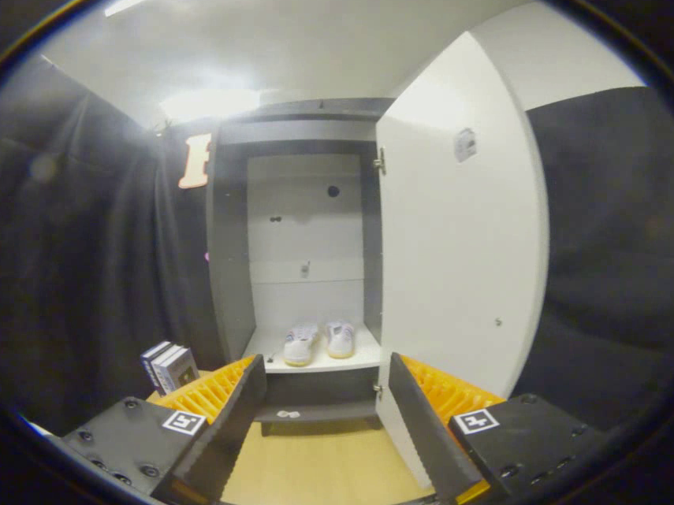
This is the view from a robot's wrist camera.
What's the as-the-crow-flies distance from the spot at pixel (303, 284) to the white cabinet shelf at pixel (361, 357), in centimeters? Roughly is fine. 32 centimeters
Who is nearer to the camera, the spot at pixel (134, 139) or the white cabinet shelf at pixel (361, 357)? the white cabinet shelf at pixel (361, 357)
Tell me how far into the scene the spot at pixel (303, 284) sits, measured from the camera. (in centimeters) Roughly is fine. 77 centimeters
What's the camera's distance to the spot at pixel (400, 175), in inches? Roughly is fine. 16 inches
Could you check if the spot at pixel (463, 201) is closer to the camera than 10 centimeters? no
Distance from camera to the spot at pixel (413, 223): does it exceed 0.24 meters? yes
